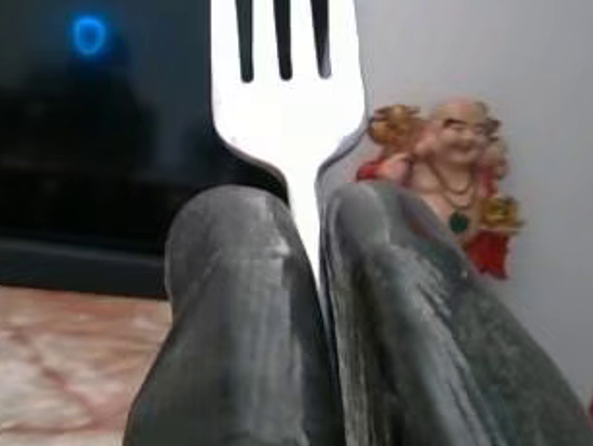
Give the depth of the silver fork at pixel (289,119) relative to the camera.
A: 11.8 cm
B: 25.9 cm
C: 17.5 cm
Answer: A: 11.8 cm
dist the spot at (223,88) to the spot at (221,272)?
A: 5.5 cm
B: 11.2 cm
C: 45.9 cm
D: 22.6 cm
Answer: A: 5.5 cm
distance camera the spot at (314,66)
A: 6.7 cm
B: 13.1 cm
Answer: B: 13.1 cm
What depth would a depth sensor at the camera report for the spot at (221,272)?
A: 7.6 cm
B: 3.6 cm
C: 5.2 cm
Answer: A: 7.6 cm
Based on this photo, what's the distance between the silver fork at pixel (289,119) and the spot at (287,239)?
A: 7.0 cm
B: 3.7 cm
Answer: B: 3.7 cm
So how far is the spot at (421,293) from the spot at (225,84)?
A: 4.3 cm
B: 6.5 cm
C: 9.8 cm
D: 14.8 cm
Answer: B: 6.5 cm
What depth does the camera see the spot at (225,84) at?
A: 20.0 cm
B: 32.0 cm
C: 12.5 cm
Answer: C: 12.5 cm
